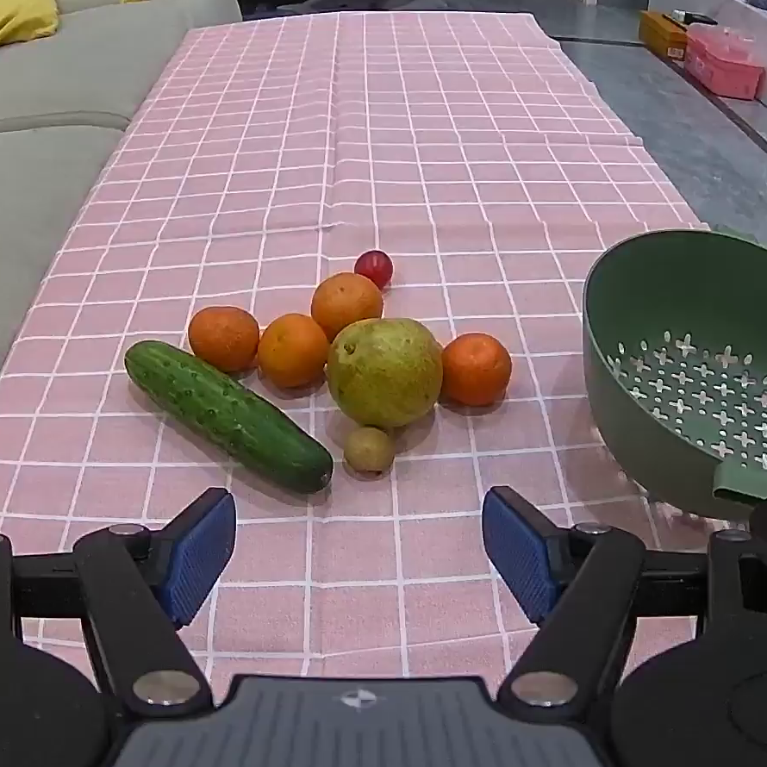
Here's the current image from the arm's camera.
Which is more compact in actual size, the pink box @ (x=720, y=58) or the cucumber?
cucumber
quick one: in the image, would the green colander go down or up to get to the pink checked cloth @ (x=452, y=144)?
up
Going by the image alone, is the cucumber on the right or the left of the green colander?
left
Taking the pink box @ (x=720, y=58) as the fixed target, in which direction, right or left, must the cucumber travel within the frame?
right
